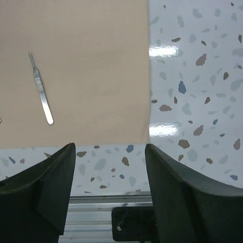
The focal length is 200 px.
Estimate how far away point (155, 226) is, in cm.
35.2
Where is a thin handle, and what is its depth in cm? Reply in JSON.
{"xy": [41, 88], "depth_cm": 34.2}
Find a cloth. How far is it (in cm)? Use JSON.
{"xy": [92, 60], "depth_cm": 33.0}
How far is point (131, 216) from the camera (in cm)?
38.0
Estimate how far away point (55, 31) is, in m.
0.322
